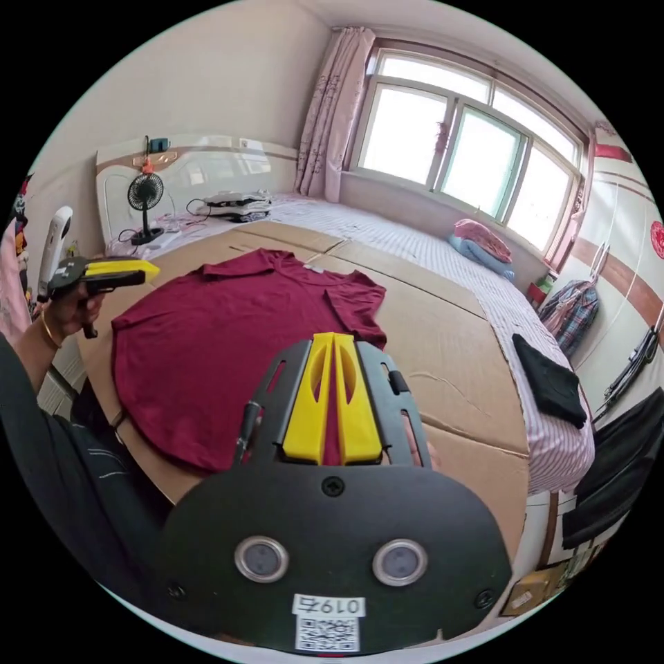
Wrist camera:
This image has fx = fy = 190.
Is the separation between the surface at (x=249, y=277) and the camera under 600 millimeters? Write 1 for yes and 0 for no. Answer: 1
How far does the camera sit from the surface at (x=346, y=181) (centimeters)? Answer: approx. 203.4 centimeters
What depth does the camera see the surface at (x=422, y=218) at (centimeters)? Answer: approx. 204.9 centimeters
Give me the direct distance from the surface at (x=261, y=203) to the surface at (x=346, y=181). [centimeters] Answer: approx. 160.2 centimeters
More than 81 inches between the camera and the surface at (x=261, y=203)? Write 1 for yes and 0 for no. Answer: 0
